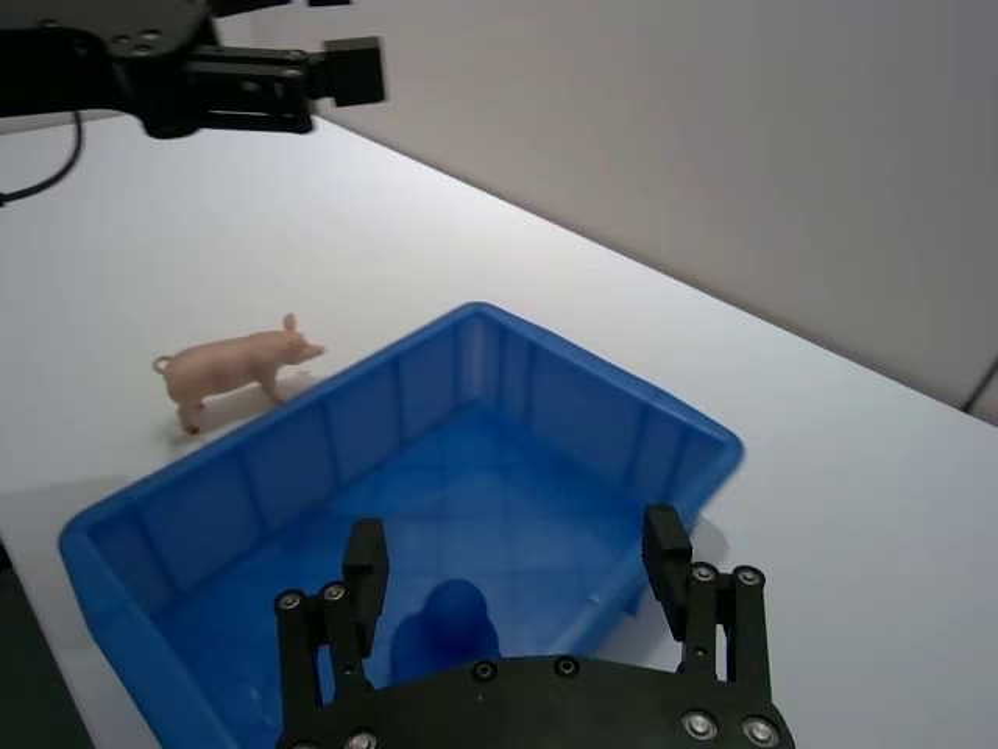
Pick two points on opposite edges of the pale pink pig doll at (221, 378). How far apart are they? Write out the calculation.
True span ≈ 9.0 cm
Edge pixels: (170, 398), (314, 344)
Span in pixels = √((314 - 170)² + (398 - 344)²) = 154 px
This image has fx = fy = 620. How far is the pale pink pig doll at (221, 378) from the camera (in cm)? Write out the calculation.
Distance from the camera = focal length · true span / span in pixels = 620 · 9.0 / 154 = 36.2 cm
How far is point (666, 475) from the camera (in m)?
0.324
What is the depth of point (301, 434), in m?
0.299
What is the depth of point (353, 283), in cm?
51.6
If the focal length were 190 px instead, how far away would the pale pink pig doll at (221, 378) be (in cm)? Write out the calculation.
Distance from the camera = focal length · true span / span in pixels = 190 · 9.0 / 154 = 11.1 cm
